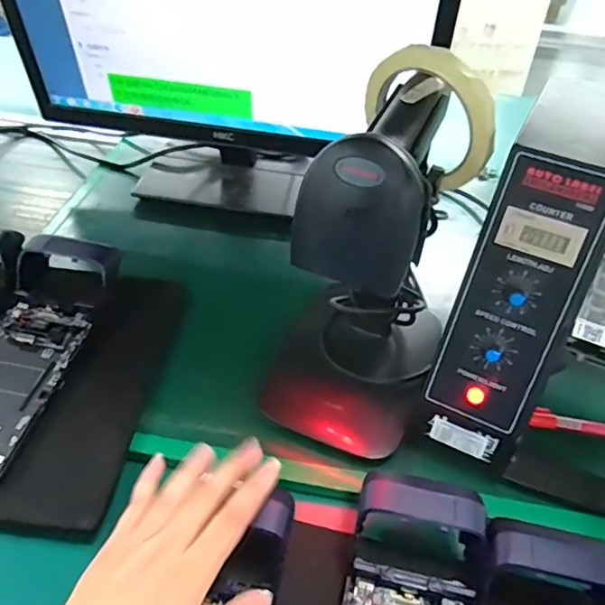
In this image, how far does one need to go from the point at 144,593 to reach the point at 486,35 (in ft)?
4.473

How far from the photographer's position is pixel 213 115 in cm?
62.6

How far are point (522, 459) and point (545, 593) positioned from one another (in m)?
0.089

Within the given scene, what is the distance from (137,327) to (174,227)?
0.196 m

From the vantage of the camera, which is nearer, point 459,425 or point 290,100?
point 459,425

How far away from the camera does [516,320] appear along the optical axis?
1.212 ft

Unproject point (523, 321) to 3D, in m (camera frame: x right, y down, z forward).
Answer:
(0.142, 0.012, 0.368)

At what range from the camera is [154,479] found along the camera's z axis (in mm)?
347

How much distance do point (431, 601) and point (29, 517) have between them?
0.266 m

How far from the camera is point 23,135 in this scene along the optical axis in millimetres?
811

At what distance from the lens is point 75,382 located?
456 millimetres

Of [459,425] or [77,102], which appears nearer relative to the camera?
[459,425]

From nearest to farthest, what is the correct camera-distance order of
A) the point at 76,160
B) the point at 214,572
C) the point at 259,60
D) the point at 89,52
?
the point at 214,572, the point at 89,52, the point at 259,60, the point at 76,160

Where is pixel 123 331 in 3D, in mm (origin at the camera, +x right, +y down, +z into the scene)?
(-156, 26, 499)

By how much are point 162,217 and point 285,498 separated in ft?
1.358

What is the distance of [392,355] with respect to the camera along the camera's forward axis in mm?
485

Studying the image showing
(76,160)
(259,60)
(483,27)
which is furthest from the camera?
(483,27)

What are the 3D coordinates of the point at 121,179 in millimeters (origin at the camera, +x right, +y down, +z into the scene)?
(-222, -151, 703)

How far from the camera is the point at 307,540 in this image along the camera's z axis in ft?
1.293

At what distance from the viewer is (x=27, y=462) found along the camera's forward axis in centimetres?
40.6

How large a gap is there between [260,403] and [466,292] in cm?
18.7

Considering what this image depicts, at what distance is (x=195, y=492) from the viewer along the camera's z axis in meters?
0.333

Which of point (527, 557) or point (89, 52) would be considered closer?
point (527, 557)
